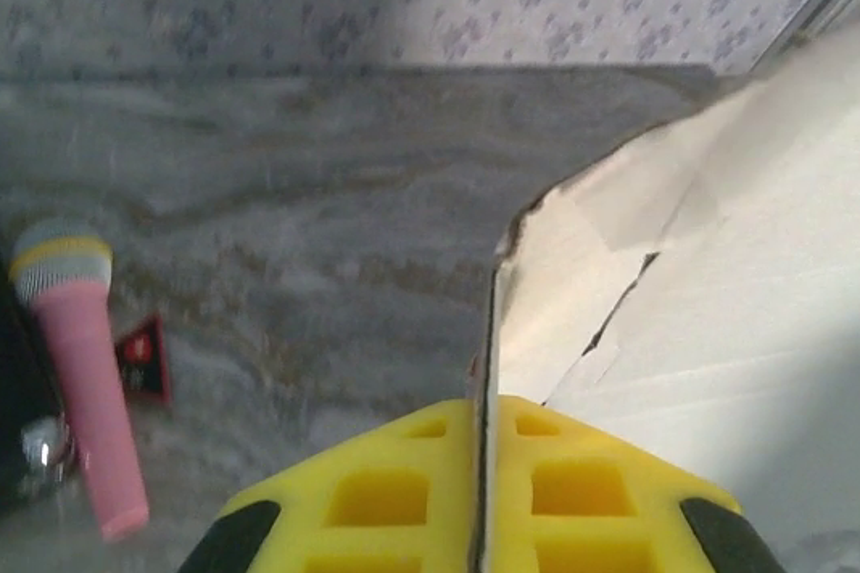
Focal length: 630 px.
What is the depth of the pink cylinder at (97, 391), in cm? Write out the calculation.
True span ≈ 13.4 cm
Edge pixels: (65, 284), (138, 526)
Span in pixels = √((138 − 65)² + (526 − 284)²) = 253 px
Distance from the camera = focal length × true span / span in pixels = 630 × 13.4 / 253 = 33.4 cm
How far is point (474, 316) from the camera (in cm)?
46.2
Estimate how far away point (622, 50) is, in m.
0.69
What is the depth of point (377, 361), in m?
0.42
